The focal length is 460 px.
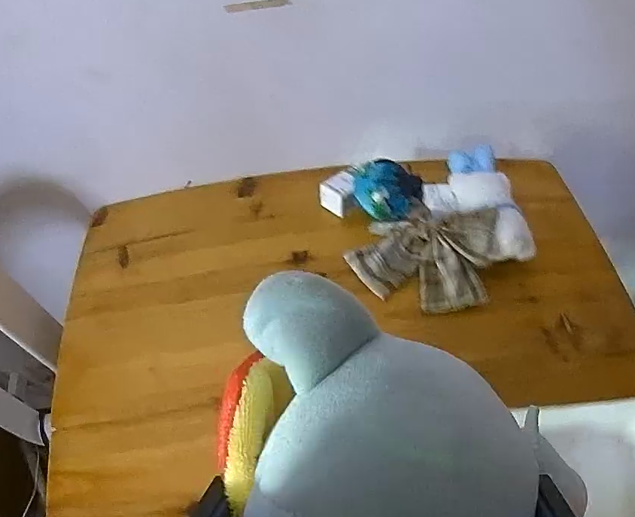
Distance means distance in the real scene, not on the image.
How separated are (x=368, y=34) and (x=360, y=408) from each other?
0.450m

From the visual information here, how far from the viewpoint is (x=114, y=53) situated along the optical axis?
421 mm

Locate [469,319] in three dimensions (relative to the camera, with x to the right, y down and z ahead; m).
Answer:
(0.148, 0.056, 0.428)

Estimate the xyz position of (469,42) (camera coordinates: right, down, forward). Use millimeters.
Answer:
(156, -250, 455)

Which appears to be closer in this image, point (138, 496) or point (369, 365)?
point (369, 365)

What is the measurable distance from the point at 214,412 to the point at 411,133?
39.2cm

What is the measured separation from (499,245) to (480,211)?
42 mm

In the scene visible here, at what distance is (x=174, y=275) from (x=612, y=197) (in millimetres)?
663

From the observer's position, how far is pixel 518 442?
97mm

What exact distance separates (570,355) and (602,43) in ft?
1.276

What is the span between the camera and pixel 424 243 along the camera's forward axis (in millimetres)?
466

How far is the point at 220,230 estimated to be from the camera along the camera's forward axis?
523 millimetres

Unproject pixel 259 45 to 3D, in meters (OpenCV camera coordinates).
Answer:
(-0.065, -0.228, 0.448)

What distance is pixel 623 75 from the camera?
18.71 inches

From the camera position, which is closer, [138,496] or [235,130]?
[138,496]

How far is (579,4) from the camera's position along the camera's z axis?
40.7 centimetres

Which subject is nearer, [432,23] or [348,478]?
[348,478]

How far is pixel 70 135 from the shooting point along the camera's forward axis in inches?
18.91

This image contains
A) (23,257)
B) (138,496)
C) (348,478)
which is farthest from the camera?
(23,257)

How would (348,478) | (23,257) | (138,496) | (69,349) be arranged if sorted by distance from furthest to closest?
(23,257)
(69,349)
(138,496)
(348,478)

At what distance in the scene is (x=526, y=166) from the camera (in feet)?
1.918

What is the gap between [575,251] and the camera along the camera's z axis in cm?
48.0

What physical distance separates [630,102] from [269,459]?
65.1cm
